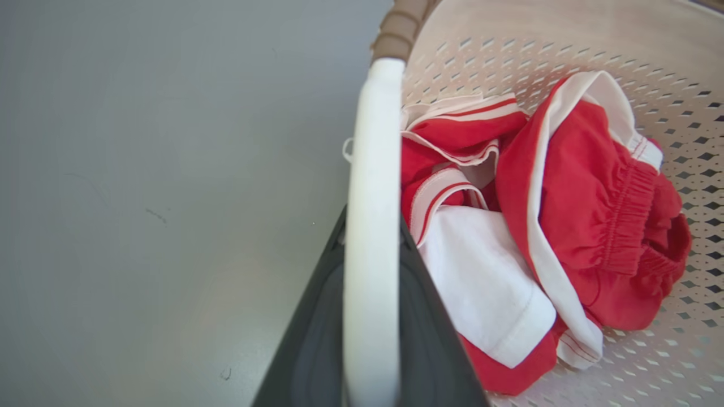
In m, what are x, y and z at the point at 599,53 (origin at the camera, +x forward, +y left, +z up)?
(0.152, -0.138, 0.081)

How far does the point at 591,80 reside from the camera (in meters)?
0.141

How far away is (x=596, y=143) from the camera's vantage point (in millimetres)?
138

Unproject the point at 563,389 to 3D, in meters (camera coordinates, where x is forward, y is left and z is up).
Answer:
(0.169, -0.130, -0.126)

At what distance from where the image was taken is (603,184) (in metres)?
0.141

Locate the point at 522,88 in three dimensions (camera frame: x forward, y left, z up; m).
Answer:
(0.173, -0.103, 0.067)

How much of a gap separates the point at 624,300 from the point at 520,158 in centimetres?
12.9

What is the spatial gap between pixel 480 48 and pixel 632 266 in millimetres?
136

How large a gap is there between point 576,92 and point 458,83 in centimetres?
6.1

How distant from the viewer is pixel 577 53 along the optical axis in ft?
0.499

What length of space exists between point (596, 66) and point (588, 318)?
0.154 metres

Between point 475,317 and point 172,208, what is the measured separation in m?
0.203

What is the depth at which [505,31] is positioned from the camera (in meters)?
0.135

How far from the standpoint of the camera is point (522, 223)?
0.145 m

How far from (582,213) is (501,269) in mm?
49

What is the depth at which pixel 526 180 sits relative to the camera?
0.142 m

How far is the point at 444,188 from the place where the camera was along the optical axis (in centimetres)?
16.3

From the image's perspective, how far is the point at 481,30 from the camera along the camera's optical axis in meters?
0.132
